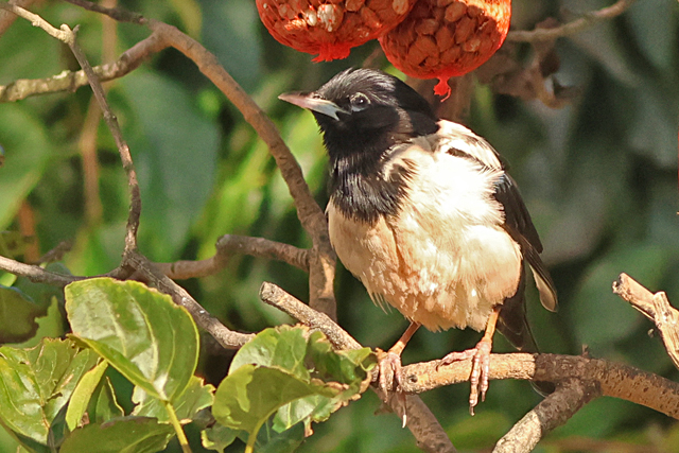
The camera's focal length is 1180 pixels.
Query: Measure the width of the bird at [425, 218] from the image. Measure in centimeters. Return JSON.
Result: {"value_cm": 7.6}
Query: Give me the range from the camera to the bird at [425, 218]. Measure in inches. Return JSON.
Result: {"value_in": 18.1}
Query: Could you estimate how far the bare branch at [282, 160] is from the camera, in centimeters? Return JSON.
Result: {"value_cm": 49.5}
